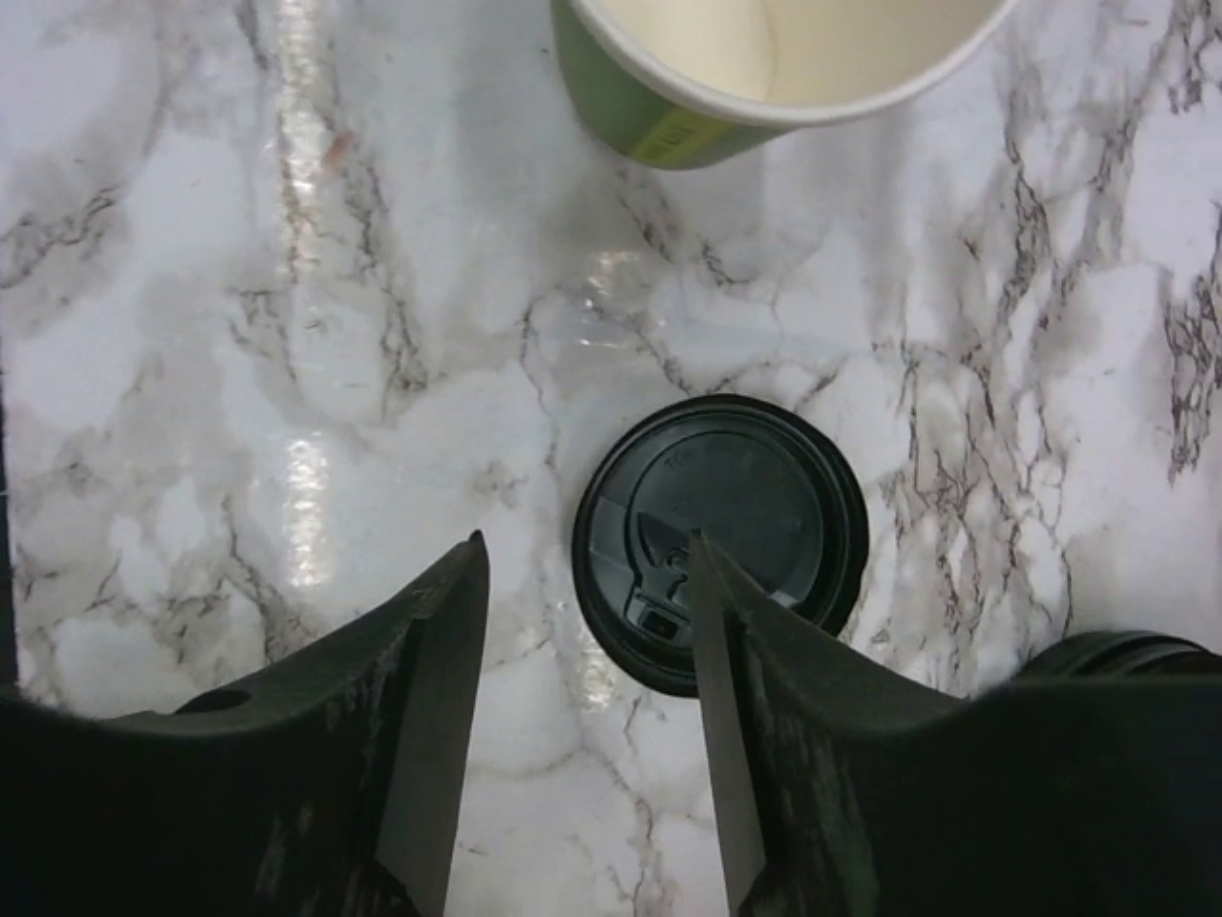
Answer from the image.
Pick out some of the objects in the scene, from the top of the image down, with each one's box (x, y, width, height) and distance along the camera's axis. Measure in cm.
1. green paper cup: [552, 0, 466, 170], 14.9 cm
2. black plastic cup lid: [573, 395, 296, 302], 23.8 cm

